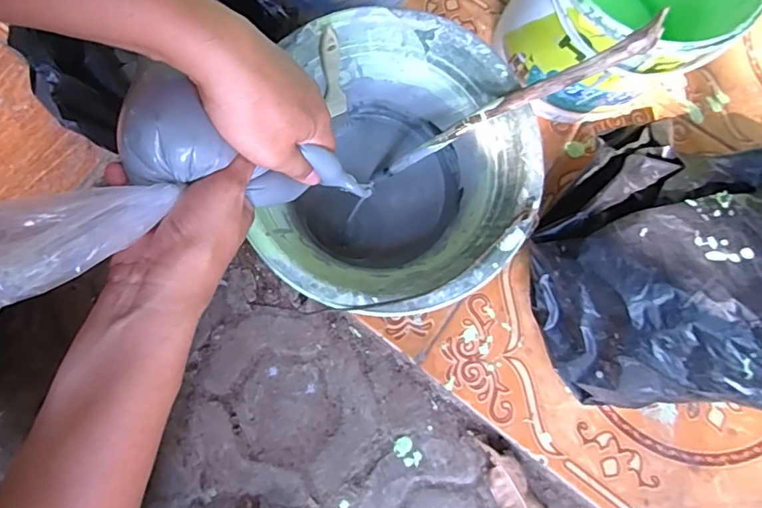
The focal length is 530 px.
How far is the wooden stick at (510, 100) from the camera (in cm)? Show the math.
Opposite edges: (370, 184), (664, 26)
Real size ≈ 28.4 cm
Apparent size = √((664 - 370)² + (184 - 26)²) = 334 px
Depth = focal length × real size / apparent size = 530 × 28.4 / 334 = 45.1 cm
